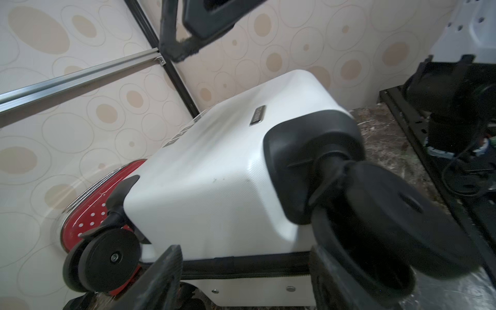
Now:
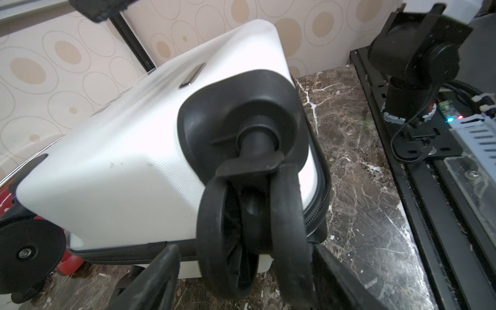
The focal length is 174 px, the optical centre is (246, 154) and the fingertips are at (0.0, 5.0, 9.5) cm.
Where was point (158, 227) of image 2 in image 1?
[231, 241]
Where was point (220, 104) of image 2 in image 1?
[299, 135]
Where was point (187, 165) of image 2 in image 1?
[271, 184]
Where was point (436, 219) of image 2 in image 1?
out of view
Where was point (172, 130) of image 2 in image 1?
[260, 155]
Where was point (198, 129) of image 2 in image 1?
[280, 155]
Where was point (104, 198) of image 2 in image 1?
[195, 208]
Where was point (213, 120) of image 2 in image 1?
[293, 148]
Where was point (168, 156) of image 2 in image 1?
[260, 174]
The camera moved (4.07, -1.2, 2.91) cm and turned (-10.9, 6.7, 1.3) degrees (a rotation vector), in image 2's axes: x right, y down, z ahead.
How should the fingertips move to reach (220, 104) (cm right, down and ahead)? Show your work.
Match in image 1: (299, 135)
Lens distortion: small
Without the rotation = (299, 135) rotated by (10.9, -6.7, -1.3) degrees = (278, 100)
Parallax in x = 278 - 220 = 58 px
Pixels from centre = 278 - 246 = 32 px
Depth = (focal length * move right - pixels from centre * move ahead) / parallax = (174 * 4.07 - 32 * 2.91) / 58 = (708.18 - 93.12) / 58 = 615.06 / 58 = 10.6 cm
Right of the camera = (x - centre x) * depth / focal length = (220 - 246) * 10.6 / 174 = -1.6 cm
Down from the camera = (y - centre y) * depth / focal length = (104 - 154) * 10.6 / 174 = -3.0 cm
From the fingertips = (right, down, depth) - fingertips = (-1.6, -3.0, 10.6) - (0.0, 5.0, 9.5) = (-1.6, -8.0, 1.1) cm
Is that point where the fingertips would close? no
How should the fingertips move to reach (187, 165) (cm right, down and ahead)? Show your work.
Match in image 1: (271, 184)
Lens distortion: small
Without the rotation = (271, 184) rotated by (10.9, -6.7, -1.3) degrees = (251, 150)
Parallax in x = 251 - 187 = 64 px
Pixels from centre = 251 - 246 = 5 px
Depth = (focal length * move right - pixels from centre * move ahead) / parallax = (174 * 4.07 - 5 * 2.91) / 64 = (708.18 - 14.55) / 64 = 693.63 / 64 = 10.8 cm
Right of the camera = (x - centre x) * depth / focal length = (187 - 246) * 10.8 / 174 = -3.7 cm
Down from the camera = (y - centre y) * depth / focal length = (165 - 154) * 10.8 / 174 = 0.7 cm
From the fingertips = (right, down, depth) - fingertips = (-3.7, 0.7, 10.8) - (0.0, 5.0, 9.5) = (-3.7, -4.3, 1.3) cm
Is that point where the fingertips would close? no
